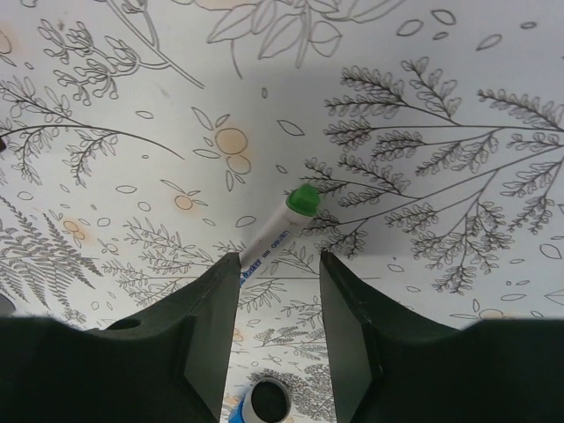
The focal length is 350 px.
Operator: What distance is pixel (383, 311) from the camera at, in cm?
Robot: Maybe 8 cm.
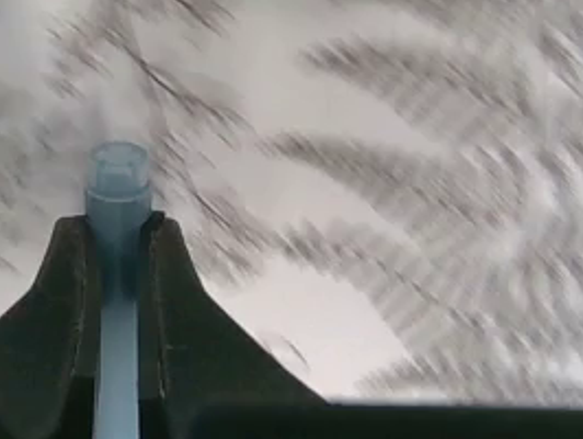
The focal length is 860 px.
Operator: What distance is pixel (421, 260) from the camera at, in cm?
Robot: Maybe 18 cm.
